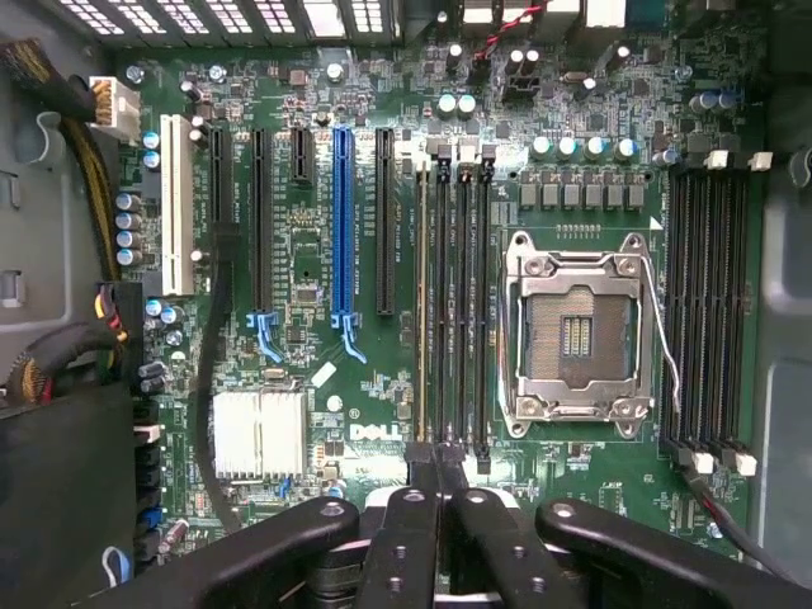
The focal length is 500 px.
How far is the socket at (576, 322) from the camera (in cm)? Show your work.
Real size: about 8.4 cm
Edges: (575, 421), (578, 252)
Size in the image = sqrt((578 - 575)^2 + (421 - 252)^2) = 169 px
Distance = focal length * real size / size in the image = 500 * 8.4 / 169 = 24.9 cm
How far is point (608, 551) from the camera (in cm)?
9.1
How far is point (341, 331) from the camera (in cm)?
25.3
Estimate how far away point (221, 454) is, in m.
0.248
